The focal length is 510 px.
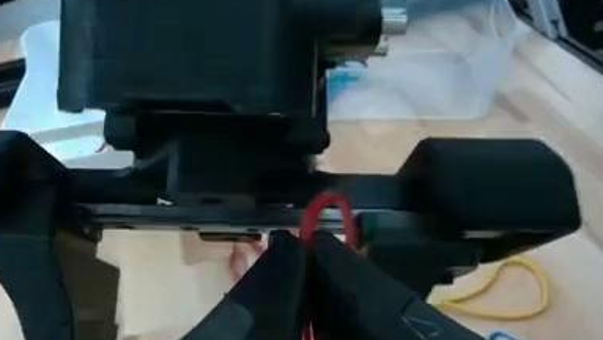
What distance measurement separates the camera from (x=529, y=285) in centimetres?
32.8

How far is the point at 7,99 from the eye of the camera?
0.522 meters

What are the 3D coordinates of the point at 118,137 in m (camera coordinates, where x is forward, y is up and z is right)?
(0.132, 0.009, -0.049)

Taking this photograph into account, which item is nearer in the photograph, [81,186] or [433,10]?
[81,186]

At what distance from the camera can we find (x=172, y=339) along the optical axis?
31.2 centimetres

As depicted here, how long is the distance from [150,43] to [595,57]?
21.01 inches

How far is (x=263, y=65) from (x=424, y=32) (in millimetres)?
525

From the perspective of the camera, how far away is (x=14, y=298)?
129 mm

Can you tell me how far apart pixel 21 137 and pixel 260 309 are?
3.90 inches

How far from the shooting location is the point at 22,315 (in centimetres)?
13.1

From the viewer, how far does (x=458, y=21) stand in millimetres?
590

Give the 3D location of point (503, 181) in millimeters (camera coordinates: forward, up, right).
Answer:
(130, -3, 49)

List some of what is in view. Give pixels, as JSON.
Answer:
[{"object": "red rubber band", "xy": [326, 210]}]

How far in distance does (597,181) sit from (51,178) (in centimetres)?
38.3

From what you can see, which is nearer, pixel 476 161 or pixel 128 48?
pixel 128 48

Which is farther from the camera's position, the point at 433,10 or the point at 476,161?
the point at 433,10

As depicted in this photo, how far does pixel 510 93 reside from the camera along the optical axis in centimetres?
48.2

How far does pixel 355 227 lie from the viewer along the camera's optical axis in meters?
0.145
